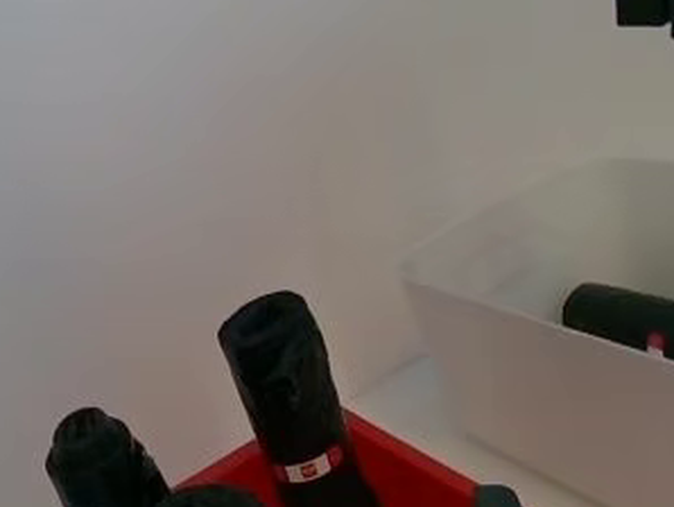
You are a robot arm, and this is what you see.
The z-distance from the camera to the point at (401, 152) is 623 millimetres.
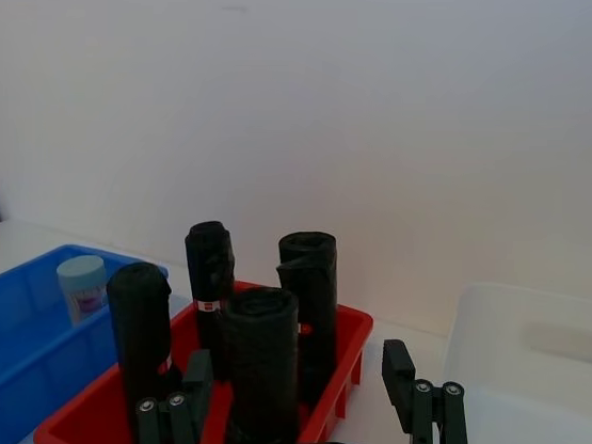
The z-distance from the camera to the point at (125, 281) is 284 millimetres.
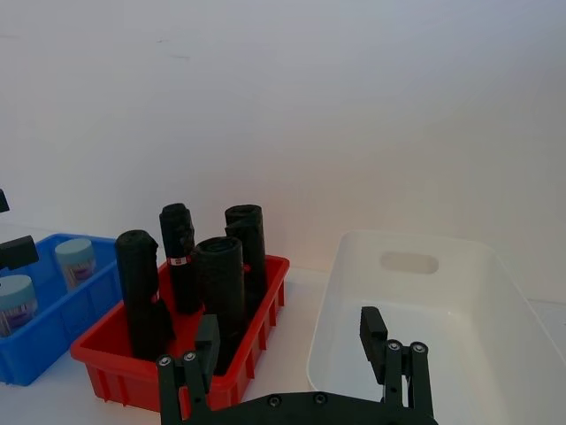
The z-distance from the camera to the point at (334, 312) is 459 millimetres.
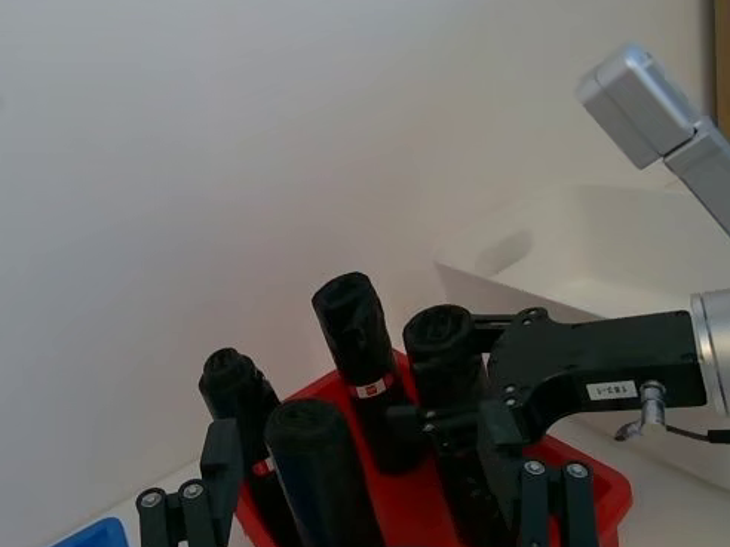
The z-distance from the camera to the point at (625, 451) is 435 millimetres.
